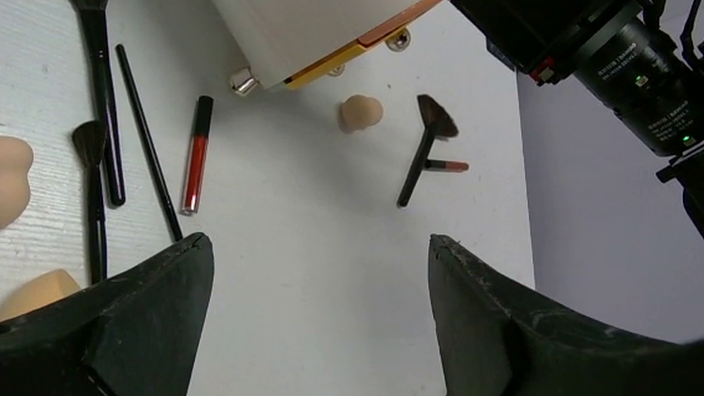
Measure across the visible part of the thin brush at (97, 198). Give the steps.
Actual span ~ 10.5 cm
Endpoints: (88, 123), (106, 268)
Apparent span = sqrt((106 - 88)**2 + (268 - 123)**2) = 146 px
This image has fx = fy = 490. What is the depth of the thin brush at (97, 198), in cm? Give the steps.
Depth = focal length * actual span / apparent span = 490 * 10.5 / 146 = 35.2 cm
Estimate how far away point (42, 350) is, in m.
0.07
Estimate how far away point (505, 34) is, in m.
0.36
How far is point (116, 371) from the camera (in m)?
0.09
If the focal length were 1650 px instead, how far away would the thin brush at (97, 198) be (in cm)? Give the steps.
Depth = focal length * actual span / apparent span = 1650 * 10.5 / 146 = 118.7 cm
